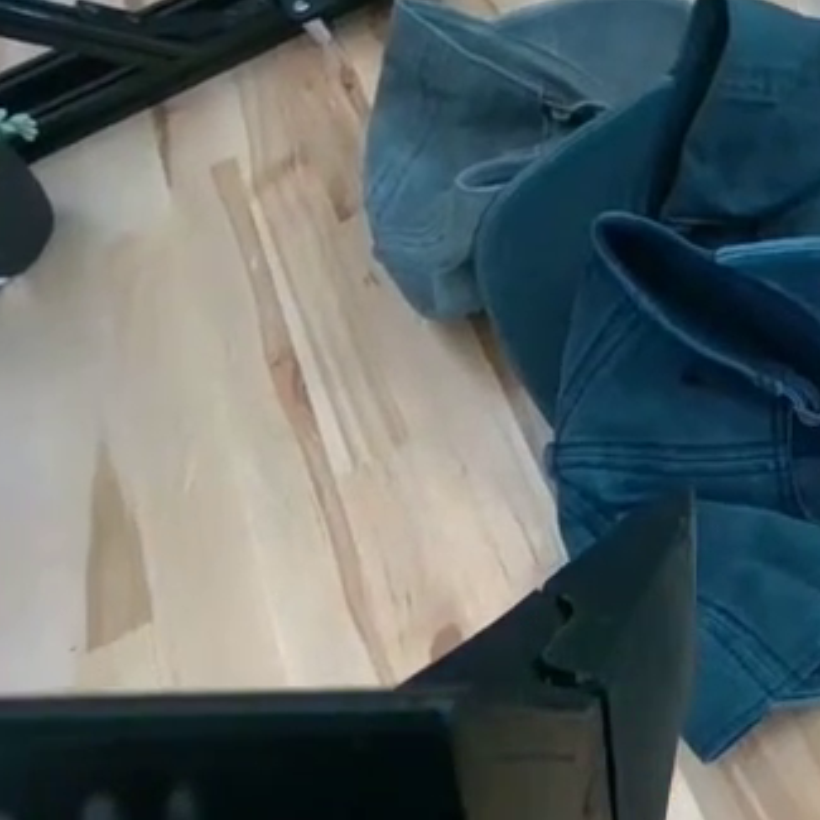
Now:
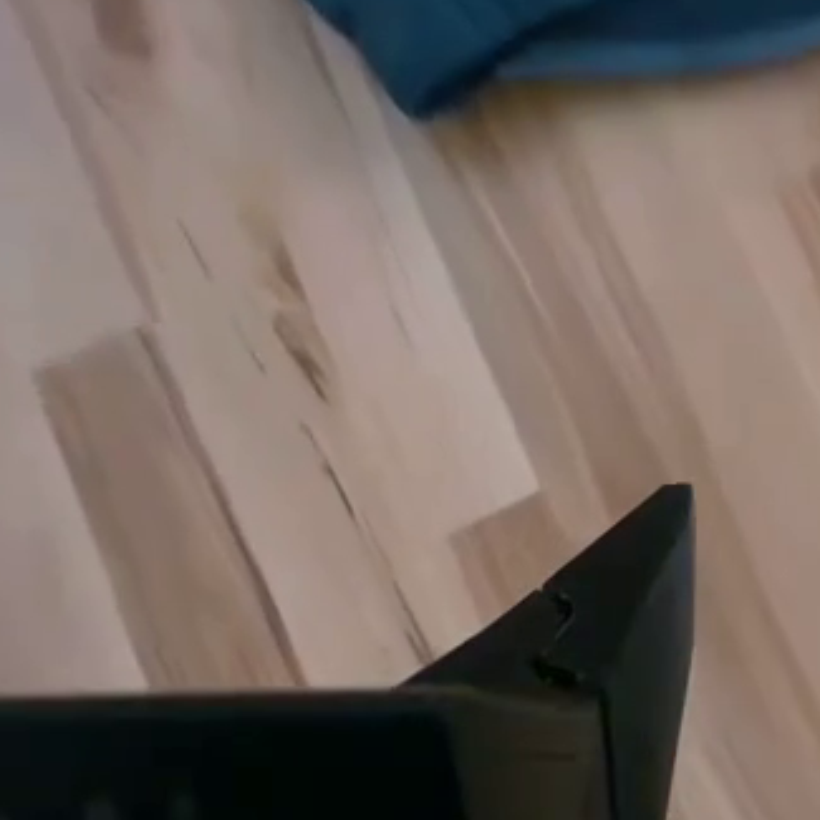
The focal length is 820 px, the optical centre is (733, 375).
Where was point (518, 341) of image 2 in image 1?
out of view
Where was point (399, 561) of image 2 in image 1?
out of view
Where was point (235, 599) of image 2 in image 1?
out of view
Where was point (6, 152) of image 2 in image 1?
hidden
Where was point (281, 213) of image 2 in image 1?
out of view
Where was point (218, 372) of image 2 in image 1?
out of view
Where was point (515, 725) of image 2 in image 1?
on the gripper
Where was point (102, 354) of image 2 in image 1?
out of view
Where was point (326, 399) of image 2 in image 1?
out of view
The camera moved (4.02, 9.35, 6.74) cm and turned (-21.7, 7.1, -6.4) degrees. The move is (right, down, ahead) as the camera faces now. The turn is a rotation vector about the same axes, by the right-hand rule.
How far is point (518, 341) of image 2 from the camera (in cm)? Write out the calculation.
Same point in image 1: out of view, so can't triangulate
Depth ≈ 25.9 cm
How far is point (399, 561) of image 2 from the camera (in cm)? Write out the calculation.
Same point in image 1: out of view, so can't triangulate
Depth ≈ 25.2 cm
